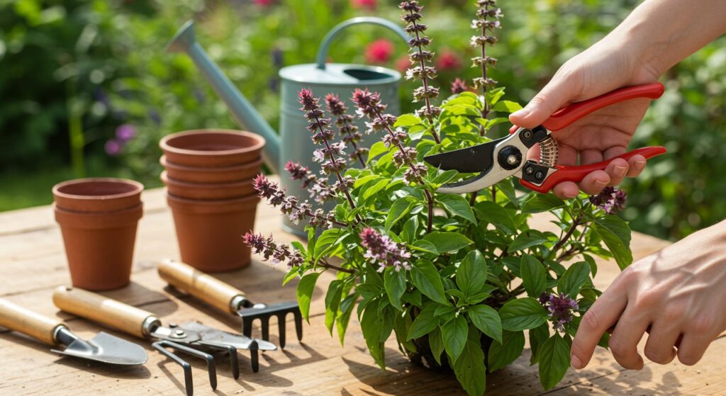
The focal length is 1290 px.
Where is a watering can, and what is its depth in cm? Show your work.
Location: (289, 103)
Edge pixels: (167, 49), (398, 93)
Apparent size = √((398 − 167)² + (93 − 49)²) = 235 px
Real size ≈ 29.5 cm
Depth = focal length × real size / apparent size = 1290 × 29.5 / 235 = 161.9 cm
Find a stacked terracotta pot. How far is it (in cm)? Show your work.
Location: (213, 193)
Edge pixels: (210, 129), (215, 270)
Apparent size = √((215 − 210)² + (270 − 129)²) = 141 px
Real size ≈ 16.5 cm
Depth = focal length × real size / apparent size = 1290 × 16.5 / 141 = 151.0 cm
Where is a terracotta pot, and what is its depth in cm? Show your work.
Location: (212, 148)
Edge pixels: (161, 148), (264, 146)
Apparent size = √((264 − 161)² + (148 − 146)²) = 103 px
Real size ≈ 12.5 cm
Depth = focal length × real size / apparent size = 1290 × 12.5 / 103 = 156.6 cm
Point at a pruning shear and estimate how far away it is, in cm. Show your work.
Location: (524, 139)
Edge pixels: (439, 187), (663, 89)
Apparent size = √((663 − 439)² + (187 − 89)²) = 244 px
Real size ≈ 22.8 cm
Depth = focal length × real size / apparent size = 1290 × 22.8 / 244 = 120.5 cm
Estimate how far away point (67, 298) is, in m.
1.373
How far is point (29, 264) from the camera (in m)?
1.539
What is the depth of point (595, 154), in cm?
129.5
